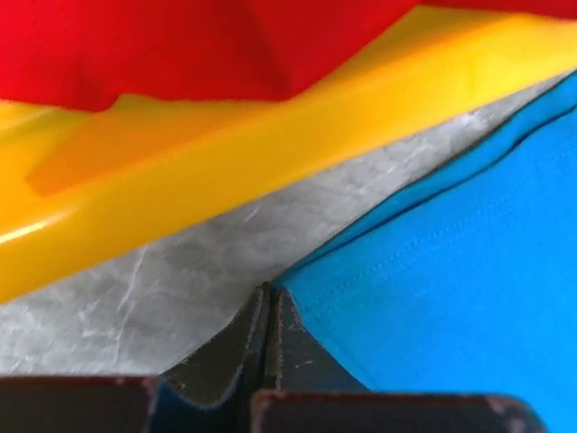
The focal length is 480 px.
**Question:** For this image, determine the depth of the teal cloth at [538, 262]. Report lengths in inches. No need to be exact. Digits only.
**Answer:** 7

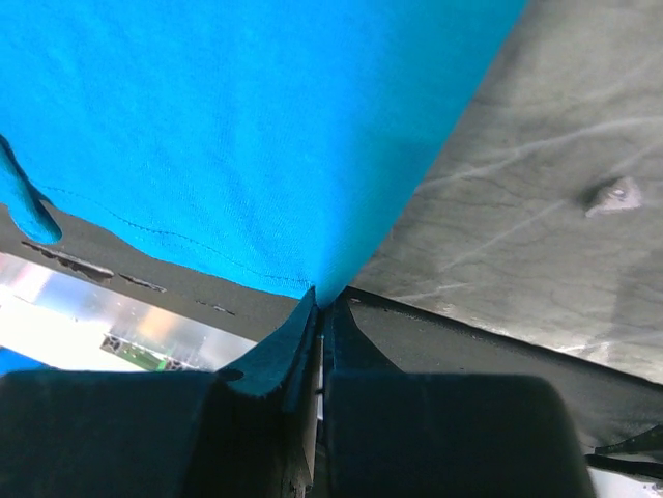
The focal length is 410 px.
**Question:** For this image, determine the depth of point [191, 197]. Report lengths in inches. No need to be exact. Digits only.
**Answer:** 5

